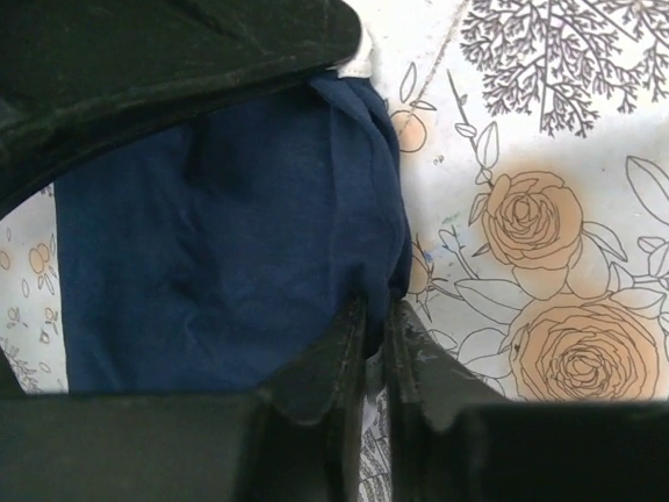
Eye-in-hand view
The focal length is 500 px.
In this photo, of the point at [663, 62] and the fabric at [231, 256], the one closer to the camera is the point at [663, 62].
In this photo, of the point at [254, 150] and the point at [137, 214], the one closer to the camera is the point at [254, 150].
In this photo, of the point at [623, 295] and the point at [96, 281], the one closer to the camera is the point at [623, 295].
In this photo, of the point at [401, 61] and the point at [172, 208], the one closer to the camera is the point at [401, 61].
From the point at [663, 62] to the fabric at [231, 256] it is 138 mm.
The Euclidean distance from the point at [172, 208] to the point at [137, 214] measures 17 mm.
